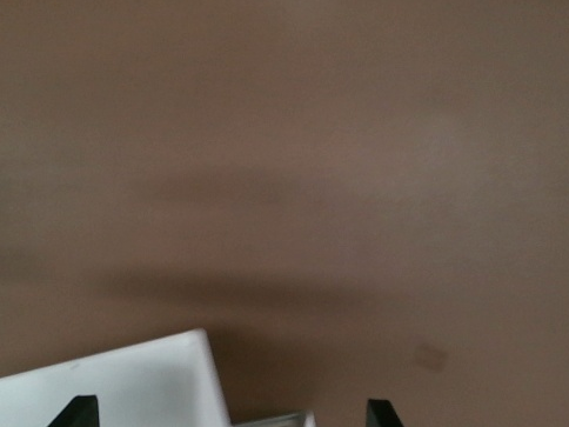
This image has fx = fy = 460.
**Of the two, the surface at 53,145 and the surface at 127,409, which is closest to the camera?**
surface at 127,409

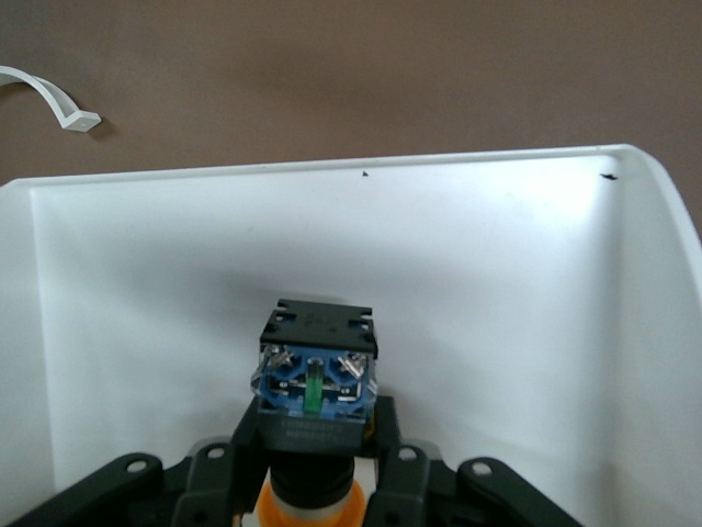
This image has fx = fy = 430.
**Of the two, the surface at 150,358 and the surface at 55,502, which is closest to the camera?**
surface at 55,502

